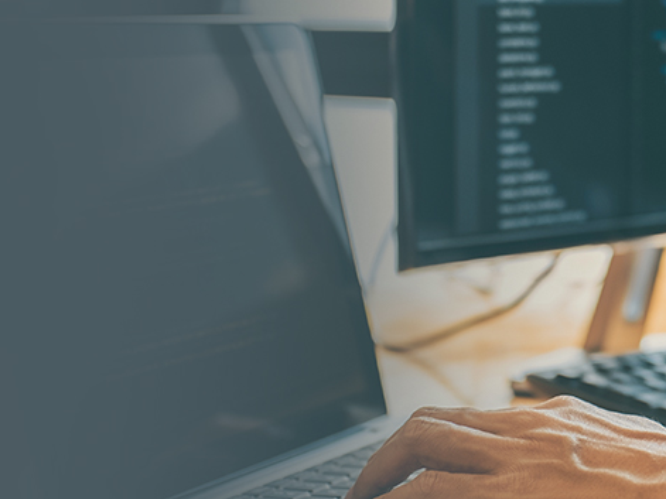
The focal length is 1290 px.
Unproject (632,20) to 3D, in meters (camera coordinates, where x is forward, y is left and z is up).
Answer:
(0.97, -0.23, 0.17)

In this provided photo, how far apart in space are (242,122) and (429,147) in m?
0.18

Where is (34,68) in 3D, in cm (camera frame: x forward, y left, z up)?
(48, 11, 7)

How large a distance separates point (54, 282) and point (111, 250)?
0.19ft

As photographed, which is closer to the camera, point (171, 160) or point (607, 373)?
point (171, 160)

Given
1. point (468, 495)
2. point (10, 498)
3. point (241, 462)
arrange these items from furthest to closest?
point (241, 462), point (468, 495), point (10, 498)

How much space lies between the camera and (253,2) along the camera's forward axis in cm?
110

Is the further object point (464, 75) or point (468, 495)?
point (464, 75)

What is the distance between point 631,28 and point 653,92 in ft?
0.17

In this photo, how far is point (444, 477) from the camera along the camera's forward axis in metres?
0.57

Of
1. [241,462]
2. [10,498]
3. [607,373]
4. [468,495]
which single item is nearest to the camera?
[10,498]

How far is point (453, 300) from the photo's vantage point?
4.09 feet

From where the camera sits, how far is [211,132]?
0.73m

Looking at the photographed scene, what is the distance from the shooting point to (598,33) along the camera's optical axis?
95 centimetres

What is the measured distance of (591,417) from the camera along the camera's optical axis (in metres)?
0.61

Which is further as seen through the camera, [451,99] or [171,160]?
[451,99]

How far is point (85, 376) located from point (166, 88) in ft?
0.57

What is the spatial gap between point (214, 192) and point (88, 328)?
13 centimetres

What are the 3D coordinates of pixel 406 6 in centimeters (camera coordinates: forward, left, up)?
(86, -5, 16)

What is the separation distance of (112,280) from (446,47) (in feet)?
1.10

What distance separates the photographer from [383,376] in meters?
0.99

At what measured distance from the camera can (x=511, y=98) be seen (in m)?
0.91

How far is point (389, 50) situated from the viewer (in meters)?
0.96
